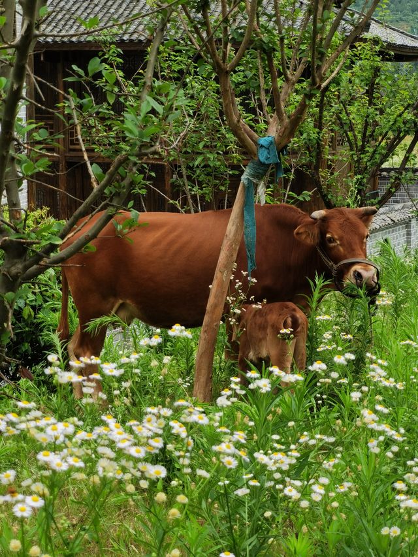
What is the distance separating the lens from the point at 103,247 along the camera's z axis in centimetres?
1094

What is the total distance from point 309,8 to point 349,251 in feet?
5.62

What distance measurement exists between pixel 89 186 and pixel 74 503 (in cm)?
3585

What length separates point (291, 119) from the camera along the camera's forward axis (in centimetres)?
978

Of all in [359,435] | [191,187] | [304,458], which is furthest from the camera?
[191,187]

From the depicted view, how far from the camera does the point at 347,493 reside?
5.82m

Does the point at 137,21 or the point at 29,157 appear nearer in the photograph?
the point at 29,157

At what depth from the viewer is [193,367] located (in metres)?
10.9

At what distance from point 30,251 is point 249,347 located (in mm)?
3912

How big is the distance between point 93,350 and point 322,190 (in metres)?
9.07

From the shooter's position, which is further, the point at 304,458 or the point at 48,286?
the point at 48,286

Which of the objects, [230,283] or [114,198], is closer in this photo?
[114,198]

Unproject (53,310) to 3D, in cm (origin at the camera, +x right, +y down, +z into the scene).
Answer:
(-132, 27, 1293)

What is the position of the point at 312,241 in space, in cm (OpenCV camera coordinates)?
(74, -27, 1095)

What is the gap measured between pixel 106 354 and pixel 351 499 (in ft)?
20.3

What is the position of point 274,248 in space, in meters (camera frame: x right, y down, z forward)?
(0.48, -0.22, 11.18)

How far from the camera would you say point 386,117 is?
819 inches

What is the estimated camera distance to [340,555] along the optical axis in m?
5.49

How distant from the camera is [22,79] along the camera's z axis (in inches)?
184

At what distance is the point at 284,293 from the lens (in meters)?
11.3

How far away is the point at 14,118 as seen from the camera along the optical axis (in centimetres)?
486

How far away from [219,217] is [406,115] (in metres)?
9.67

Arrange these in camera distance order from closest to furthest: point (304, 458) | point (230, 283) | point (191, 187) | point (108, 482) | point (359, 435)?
point (108, 482) → point (304, 458) → point (359, 435) → point (230, 283) → point (191, 187)
